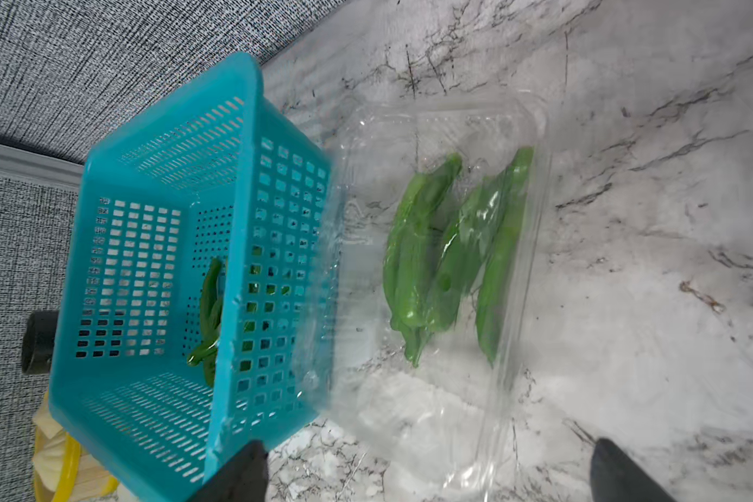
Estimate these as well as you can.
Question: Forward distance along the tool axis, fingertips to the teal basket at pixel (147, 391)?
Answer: Around 20.2 cm forward.

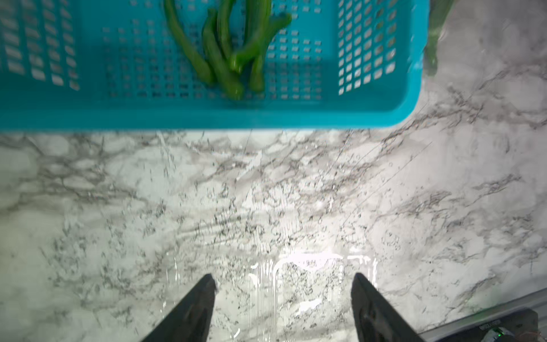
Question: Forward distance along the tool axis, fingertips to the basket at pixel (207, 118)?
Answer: Around 7.8 cm forward.

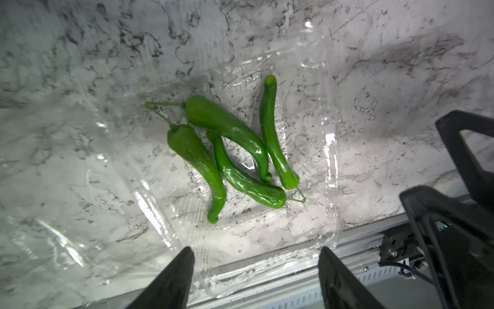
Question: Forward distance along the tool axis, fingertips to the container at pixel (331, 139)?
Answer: Around 11.0 cm forward.

